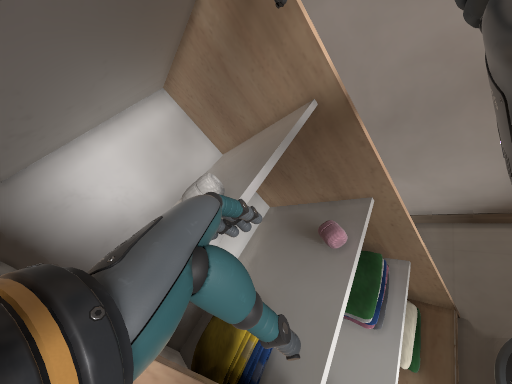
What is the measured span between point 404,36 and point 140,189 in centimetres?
116.8

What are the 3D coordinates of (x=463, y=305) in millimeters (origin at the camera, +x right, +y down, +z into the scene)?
(1005, 550, 920)

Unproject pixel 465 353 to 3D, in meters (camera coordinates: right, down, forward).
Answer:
(0.902, 0.695, 0.817)

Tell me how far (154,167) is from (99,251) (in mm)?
332

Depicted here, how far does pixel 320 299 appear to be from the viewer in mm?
509

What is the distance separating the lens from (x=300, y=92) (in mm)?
515

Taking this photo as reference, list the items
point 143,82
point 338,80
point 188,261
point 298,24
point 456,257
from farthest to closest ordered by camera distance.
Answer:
point 456,257
point 143,82
point 338,80
point 298,24
point 188,261

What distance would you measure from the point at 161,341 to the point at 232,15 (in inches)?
24.72

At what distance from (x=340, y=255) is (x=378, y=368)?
0.42 metres

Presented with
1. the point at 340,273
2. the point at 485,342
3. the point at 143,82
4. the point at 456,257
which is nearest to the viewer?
the point at 340,273

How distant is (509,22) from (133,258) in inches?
10.84

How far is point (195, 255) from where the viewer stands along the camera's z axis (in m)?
0.09

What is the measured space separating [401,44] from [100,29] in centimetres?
100.2

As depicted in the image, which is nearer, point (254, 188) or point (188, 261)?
point (188, 261)

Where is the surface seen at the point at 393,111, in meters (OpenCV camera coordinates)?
(0.677, -0.397, 0.936)

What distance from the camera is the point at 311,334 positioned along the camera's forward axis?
46.2 centimetres

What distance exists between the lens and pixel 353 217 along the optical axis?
2.086 feet

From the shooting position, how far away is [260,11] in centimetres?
43.0

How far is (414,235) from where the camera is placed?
26.50 inches

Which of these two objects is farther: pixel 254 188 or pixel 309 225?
pixel 309 225

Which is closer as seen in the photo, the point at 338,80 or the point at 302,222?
the point at 338,80

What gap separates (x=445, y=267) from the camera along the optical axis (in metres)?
1.06

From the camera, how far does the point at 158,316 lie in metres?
0.07
